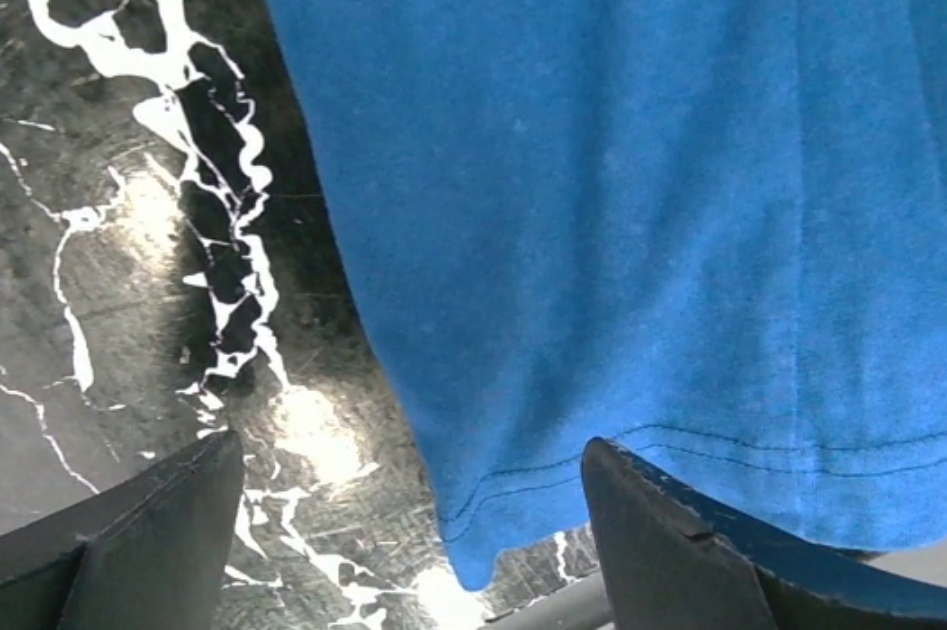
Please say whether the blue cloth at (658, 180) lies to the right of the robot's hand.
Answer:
Yes.
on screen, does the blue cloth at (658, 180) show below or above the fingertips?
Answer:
Above.
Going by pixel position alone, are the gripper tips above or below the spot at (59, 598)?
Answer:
Above.
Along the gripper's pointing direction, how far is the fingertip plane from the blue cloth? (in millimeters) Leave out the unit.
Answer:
34
